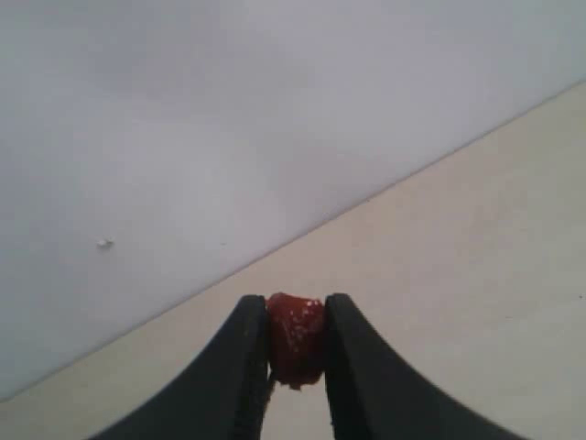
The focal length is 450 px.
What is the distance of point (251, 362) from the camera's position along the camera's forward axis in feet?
0.290

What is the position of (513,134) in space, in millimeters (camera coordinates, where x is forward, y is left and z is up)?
(377, -184, 56)

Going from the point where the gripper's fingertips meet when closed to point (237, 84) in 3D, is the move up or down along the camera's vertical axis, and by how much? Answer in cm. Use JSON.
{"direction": "up", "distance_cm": 12.4}

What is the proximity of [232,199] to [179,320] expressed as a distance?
191mm

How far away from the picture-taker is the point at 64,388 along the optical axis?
2.042ft

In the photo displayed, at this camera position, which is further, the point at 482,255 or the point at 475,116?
the point at 475,116

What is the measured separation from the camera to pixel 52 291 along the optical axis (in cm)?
53.1

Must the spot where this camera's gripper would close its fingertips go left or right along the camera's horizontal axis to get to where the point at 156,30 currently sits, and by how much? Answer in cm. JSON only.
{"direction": "left", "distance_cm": 9.5}

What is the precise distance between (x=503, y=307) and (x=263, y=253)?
260 mm

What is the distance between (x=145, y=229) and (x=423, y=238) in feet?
0.898

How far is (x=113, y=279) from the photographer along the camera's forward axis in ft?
1.703

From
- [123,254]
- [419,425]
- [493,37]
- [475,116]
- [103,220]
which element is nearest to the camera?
[419,425]

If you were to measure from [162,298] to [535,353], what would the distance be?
410mm

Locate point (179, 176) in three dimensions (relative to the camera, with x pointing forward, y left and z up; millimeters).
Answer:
(413, 103, 23)

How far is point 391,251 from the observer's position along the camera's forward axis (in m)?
0.391

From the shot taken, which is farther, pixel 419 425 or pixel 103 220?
pixel 103 220

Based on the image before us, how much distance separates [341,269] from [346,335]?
1.074ft

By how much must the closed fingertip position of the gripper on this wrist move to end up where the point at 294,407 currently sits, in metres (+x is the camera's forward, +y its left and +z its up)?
(0.247, -0.001, -0.132)

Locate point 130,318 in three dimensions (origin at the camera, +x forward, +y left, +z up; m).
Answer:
(0.577, 0.205, -0.148)

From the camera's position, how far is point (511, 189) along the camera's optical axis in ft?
1.149

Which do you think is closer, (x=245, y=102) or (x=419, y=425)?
(x=419, y=425)

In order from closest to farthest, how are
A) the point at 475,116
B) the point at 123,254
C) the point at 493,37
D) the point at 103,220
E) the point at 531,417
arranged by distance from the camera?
the point at 531,417, the point at 493,37, the point at 475,116, the point at 103,220, the point at 123,254

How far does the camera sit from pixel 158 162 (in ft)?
1.313

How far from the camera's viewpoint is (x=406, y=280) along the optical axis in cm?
36.5

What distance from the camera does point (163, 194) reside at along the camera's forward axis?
0.430 metres

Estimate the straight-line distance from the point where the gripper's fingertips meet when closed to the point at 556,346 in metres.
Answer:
0.224

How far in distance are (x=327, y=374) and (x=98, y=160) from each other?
0.344m
